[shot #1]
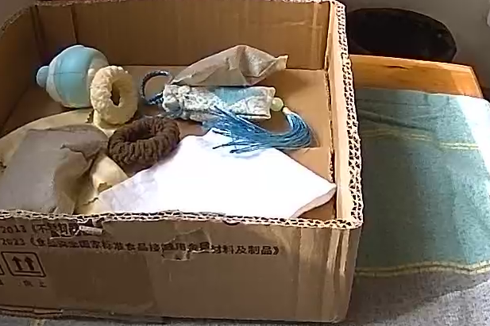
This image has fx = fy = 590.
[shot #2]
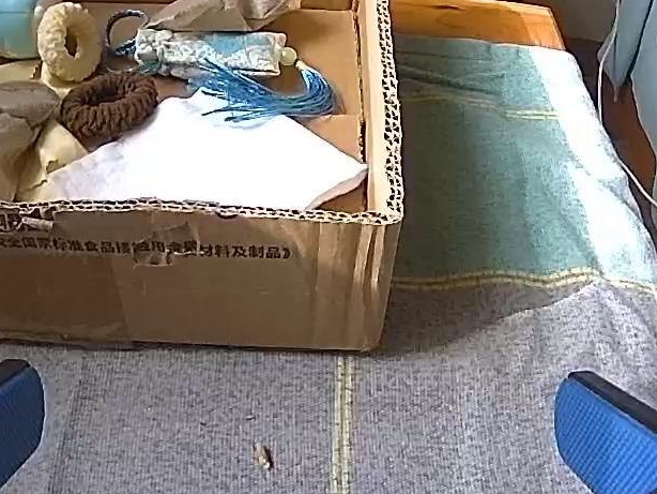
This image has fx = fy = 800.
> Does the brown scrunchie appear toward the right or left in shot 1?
Left.
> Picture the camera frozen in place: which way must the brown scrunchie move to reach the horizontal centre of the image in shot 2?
Right.
